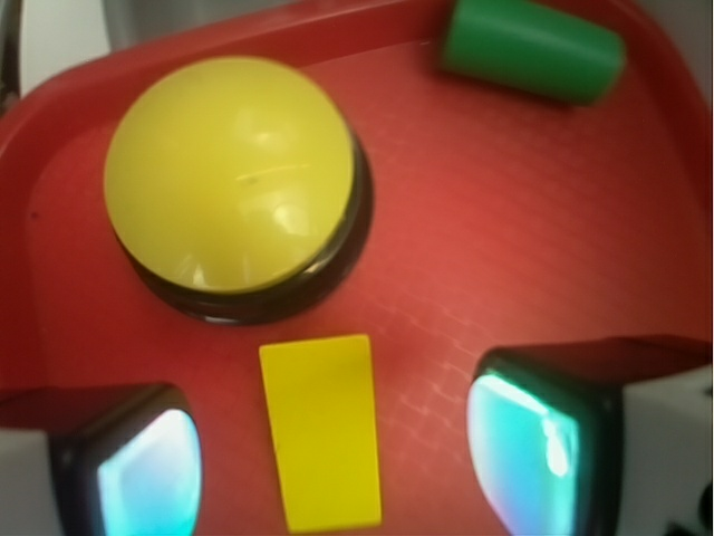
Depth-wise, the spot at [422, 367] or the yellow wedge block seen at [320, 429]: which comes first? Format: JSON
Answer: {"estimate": "yellow wedge block seen at [320, 429]"}
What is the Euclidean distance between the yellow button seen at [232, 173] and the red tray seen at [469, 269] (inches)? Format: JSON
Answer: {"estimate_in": 3.3}
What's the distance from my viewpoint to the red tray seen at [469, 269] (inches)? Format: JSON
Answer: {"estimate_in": 5.1}
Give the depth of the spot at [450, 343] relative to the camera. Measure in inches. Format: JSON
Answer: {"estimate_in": 4.9}
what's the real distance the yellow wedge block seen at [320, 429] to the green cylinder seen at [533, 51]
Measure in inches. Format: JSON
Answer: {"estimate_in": 5.5}
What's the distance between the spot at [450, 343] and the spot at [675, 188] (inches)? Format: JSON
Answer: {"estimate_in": 4.7}
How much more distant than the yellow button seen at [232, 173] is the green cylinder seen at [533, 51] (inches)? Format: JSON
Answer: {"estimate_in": 0.9}
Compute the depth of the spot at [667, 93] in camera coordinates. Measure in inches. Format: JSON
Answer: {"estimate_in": 5.6}
